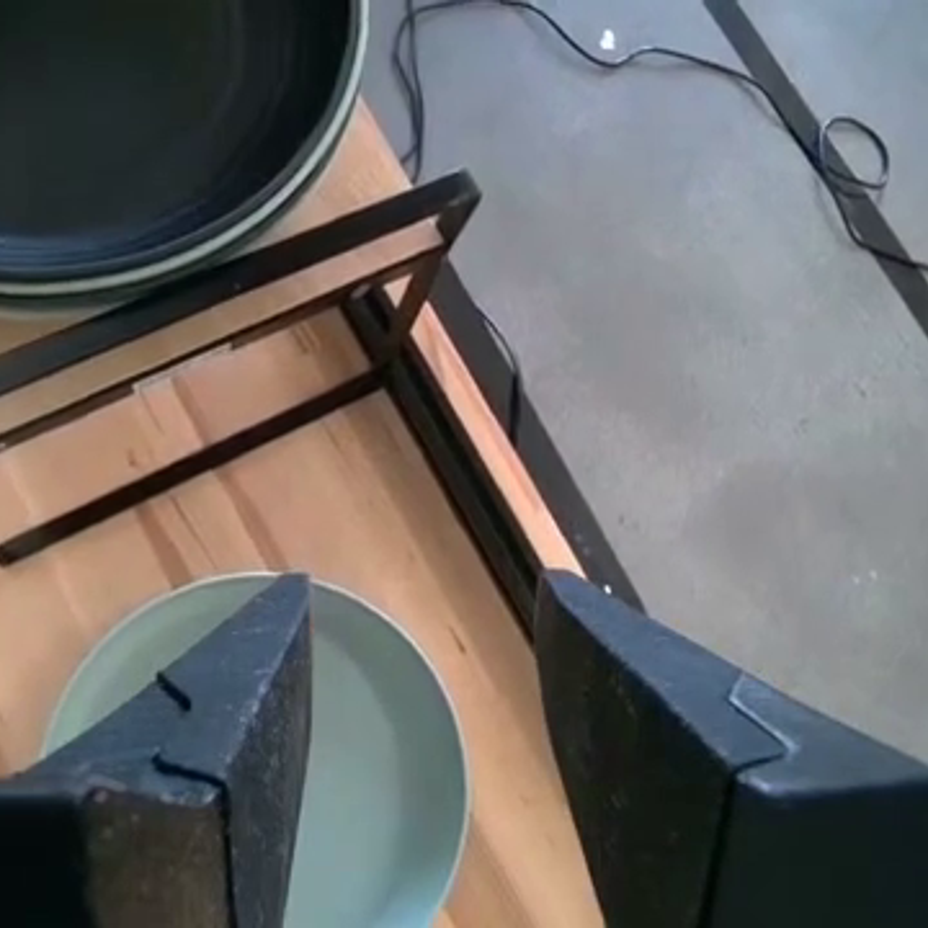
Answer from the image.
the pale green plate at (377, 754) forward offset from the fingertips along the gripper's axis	9 in
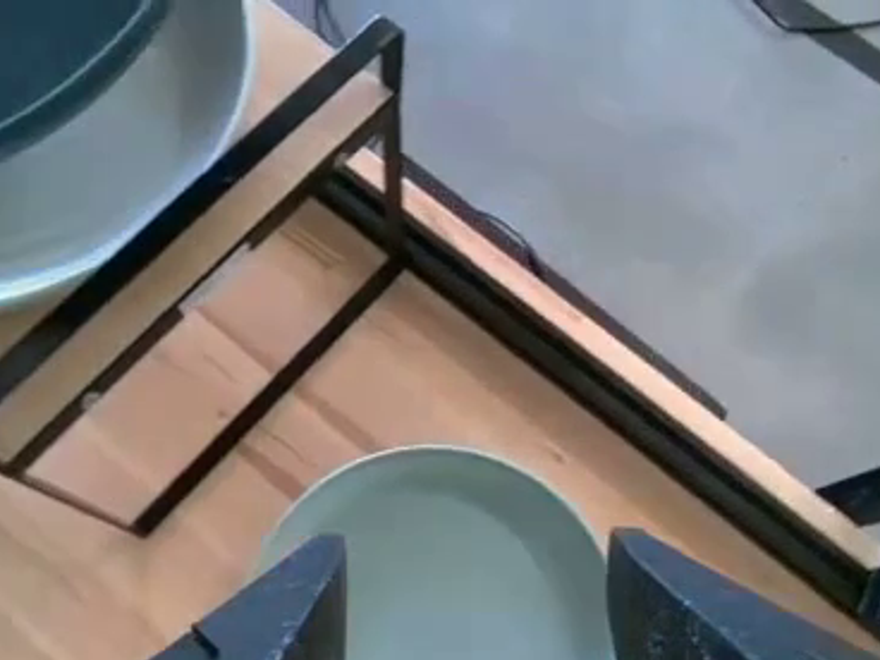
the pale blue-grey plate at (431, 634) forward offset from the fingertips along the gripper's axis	9 in
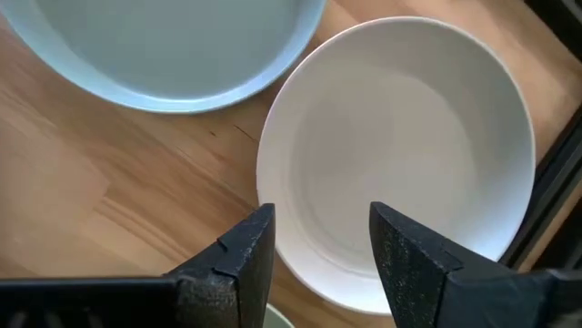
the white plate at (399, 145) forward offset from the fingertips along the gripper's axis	5 in
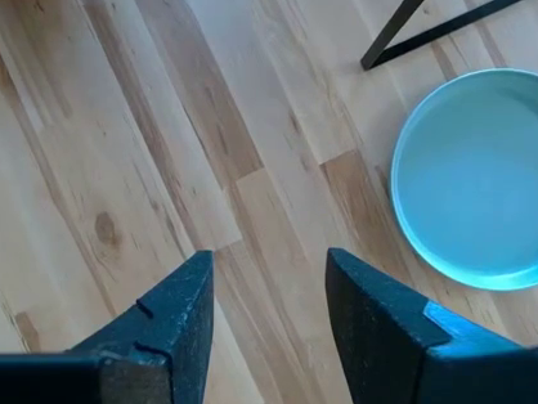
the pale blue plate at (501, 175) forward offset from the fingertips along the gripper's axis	10 in
